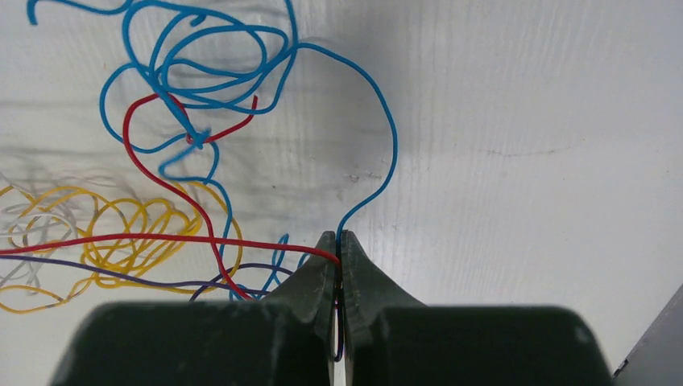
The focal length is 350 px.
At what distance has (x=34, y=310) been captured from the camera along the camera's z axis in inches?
9.48

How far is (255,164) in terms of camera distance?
168mm

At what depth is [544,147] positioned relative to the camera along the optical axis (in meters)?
0.15

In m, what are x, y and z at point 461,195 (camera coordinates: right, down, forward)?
(0.061, 0.001, 0.170)

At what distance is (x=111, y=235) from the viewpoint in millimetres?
191

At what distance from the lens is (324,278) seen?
0.298 ft

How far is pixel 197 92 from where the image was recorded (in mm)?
150

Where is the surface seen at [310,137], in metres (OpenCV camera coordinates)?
(-0.012, -0.025, 0.158)

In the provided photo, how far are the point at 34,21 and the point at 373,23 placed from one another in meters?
0.13

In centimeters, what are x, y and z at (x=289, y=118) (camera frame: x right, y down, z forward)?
(-2.1, -3.3, 15.4)

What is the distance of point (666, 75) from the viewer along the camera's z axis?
5.36 inches

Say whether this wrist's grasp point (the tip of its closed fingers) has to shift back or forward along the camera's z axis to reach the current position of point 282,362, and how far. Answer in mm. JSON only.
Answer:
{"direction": "back", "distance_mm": 116}

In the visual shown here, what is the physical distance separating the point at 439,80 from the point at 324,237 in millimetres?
79

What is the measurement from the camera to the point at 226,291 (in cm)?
21.8

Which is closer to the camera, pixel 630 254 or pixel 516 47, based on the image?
pixel 516 47

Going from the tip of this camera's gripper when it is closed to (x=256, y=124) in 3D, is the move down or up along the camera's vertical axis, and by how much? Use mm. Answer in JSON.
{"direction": "up", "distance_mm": 49}

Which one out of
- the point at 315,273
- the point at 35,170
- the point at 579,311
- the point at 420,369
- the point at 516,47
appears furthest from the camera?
the point at 579,311

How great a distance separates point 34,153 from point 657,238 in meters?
0.32

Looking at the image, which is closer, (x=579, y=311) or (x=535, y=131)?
(x=535, y=131)

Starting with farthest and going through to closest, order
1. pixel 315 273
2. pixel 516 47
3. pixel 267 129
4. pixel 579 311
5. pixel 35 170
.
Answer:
pixel 579 311
pixel 35 170
pixel 267 129
pixel 516 47
pixel 315 273

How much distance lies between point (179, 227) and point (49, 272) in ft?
0.34

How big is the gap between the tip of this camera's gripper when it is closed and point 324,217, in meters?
0.03

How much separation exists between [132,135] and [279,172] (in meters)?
0.07

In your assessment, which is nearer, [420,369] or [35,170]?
[420,369]

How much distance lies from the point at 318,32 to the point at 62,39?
0.10 metres

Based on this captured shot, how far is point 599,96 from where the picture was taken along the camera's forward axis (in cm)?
14.1

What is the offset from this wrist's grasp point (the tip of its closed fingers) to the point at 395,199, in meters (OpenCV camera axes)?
(0.030, -0.014, 0.025)
